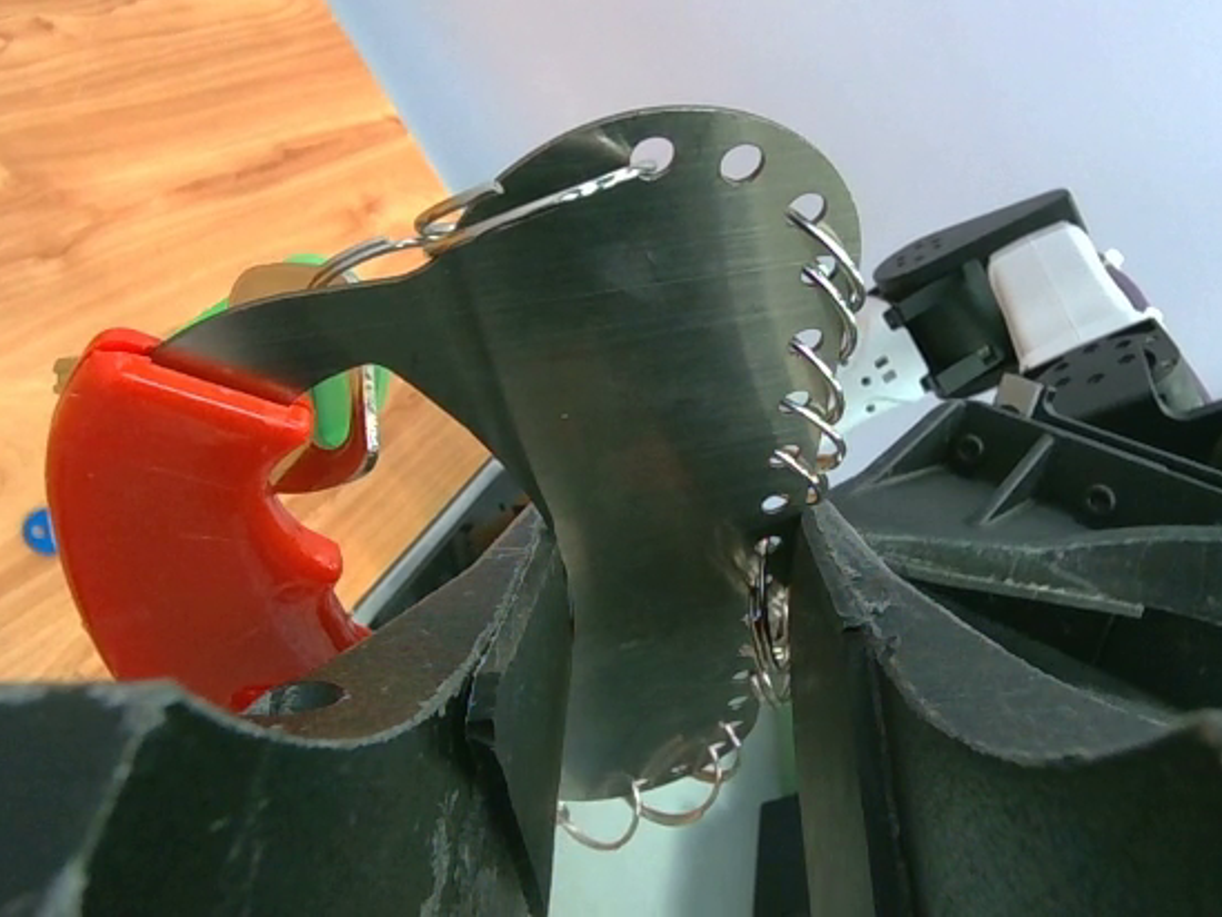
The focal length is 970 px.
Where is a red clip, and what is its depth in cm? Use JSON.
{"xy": [199, 570], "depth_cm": 9.6}
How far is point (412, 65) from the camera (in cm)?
85.0
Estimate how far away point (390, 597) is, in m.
0.595
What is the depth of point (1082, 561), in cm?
17.8
